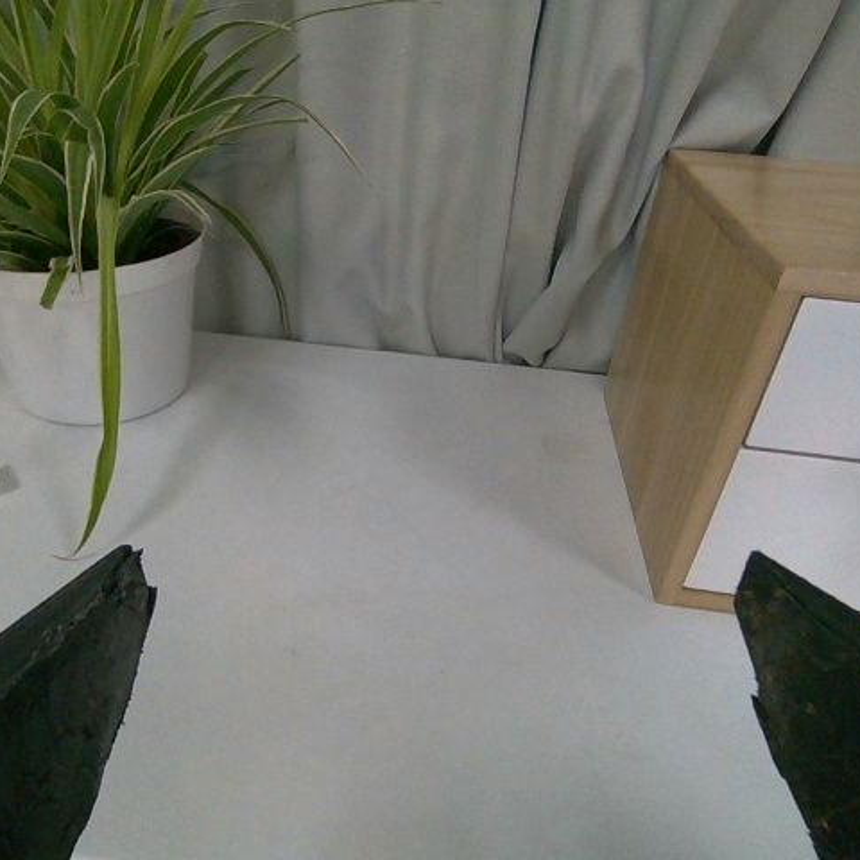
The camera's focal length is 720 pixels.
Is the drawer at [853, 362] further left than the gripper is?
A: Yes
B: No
B
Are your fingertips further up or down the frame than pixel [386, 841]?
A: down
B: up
B
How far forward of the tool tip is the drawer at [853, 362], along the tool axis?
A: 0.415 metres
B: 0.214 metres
B
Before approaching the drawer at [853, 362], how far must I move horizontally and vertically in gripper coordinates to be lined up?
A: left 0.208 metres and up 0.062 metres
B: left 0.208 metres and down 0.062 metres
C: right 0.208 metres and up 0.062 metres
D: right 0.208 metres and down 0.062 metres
D
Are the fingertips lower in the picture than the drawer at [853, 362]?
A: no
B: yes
B
